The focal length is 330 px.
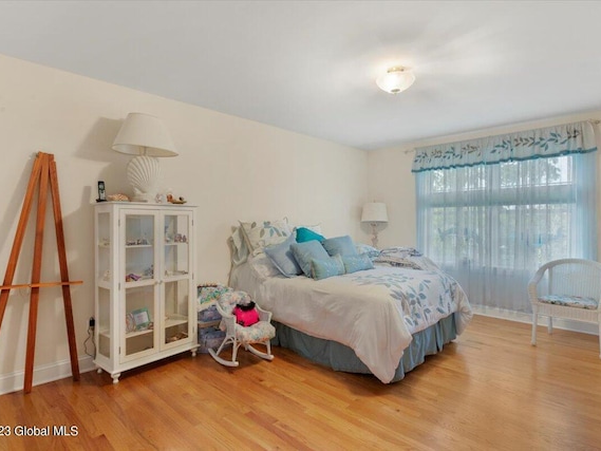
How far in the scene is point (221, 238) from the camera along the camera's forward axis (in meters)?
3.52

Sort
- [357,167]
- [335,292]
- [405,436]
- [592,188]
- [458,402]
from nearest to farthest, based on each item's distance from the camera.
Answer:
[405,436], [458,402], [335,292], [592,188], [357,167]

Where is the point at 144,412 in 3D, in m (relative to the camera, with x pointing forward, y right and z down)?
(2.06, -0.96, 1.15)

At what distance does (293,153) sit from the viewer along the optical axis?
14.1ft

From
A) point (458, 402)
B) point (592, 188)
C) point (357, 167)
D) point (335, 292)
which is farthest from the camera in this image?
point (357, 167)

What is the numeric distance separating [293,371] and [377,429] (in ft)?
3.02

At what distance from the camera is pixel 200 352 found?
305 centimetres

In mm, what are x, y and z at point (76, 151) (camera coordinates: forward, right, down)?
(2641, -1743, -577)

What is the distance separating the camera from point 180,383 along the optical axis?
2.44 meters

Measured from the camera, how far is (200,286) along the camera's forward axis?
325 centimetres

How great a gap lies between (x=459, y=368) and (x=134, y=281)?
2.66 m

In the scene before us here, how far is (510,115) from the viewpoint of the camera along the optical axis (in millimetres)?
3559

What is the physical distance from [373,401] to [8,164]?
297 centimetres

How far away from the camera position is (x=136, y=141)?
8.27ft

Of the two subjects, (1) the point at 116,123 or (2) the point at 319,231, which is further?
(2) the point at 319,231

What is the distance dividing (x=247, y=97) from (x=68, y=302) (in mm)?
2218

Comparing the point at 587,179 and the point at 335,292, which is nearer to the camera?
the point at 335,292

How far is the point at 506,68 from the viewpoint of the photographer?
246 centimetres

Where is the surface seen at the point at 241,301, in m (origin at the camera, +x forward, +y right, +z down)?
(3.01, -0.53, 0.69)

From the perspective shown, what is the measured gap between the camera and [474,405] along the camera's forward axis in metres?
2.11

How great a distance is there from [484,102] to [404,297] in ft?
6.95

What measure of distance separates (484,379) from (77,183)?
3.46 meters

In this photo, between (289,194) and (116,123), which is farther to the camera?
(289,194)
